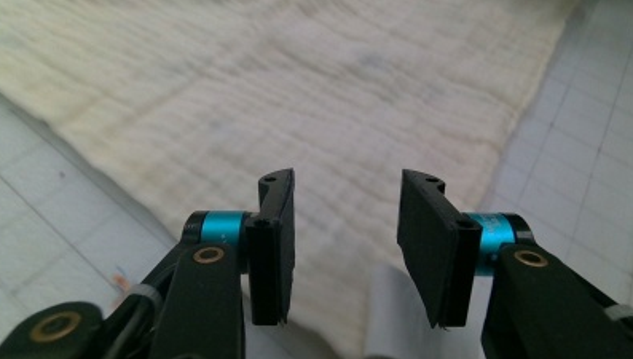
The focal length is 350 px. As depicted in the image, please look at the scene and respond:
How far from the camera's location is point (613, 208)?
0.471 feet

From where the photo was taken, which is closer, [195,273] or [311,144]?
[195,273]

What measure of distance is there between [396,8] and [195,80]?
4.98 inches

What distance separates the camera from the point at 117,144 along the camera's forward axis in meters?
0.136

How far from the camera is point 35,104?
142 millimetres

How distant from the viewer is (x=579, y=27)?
21.5 centimetres

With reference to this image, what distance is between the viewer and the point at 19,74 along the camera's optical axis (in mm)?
150

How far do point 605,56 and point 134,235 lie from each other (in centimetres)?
26.1

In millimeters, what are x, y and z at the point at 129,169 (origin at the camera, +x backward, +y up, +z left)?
(-130, 4, 71)

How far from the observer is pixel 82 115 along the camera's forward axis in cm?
14.2

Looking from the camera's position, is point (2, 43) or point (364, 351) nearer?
point (364, 351)

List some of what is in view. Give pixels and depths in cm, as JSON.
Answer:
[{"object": "small white label", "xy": [391, 326], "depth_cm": 11.0}]

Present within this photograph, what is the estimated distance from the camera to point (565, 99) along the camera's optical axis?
177mm

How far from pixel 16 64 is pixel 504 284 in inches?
8.03

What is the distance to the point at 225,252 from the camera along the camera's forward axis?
6.8 centimetres

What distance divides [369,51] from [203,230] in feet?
0.461

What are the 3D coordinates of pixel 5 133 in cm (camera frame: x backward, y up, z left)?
(-13.3, 1.8, 12.1)

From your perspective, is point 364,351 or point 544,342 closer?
point 544,342
